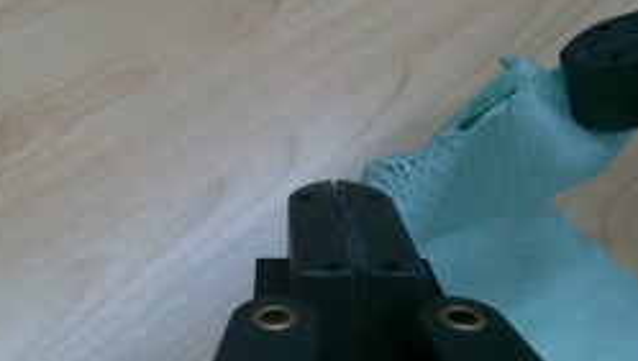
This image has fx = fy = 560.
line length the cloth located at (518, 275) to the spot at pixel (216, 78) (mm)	131
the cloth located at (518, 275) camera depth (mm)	188
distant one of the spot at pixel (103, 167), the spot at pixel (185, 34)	spot at pixel (185, 34)
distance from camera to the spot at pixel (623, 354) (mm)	183
